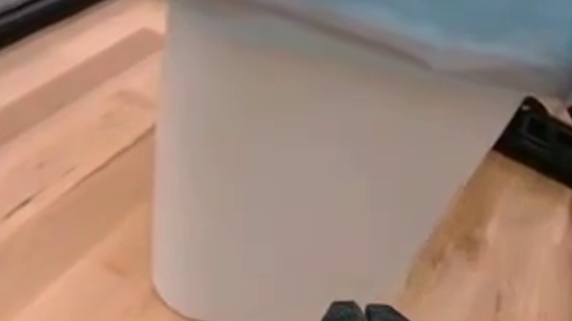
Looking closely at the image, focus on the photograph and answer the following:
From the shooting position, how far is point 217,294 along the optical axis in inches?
13.47

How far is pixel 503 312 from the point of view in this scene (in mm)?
433

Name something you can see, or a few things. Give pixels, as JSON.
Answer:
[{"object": "bin", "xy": [288, 160]}]

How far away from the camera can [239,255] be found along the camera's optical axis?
0.318 m

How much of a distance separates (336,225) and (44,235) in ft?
0.632

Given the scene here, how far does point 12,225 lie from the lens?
388mm

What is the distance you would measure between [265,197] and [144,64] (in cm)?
30.6

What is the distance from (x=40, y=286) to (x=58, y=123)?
0.151 metres

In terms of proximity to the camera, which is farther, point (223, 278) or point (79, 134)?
point (79, 134)

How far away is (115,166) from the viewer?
0.451 meters

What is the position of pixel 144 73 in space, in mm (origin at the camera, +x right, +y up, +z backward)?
(-117, 71, -545)

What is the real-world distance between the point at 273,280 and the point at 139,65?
28.8 cm

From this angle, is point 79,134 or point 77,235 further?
point 79,134

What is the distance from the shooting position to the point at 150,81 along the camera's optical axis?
0.540 m

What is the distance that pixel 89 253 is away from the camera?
38.6cm

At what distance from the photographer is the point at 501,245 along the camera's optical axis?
19.24 inches

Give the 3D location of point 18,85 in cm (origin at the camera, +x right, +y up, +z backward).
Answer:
(-19.9, 5.5, -49.1)

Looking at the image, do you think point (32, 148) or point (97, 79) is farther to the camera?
point (97, 79)
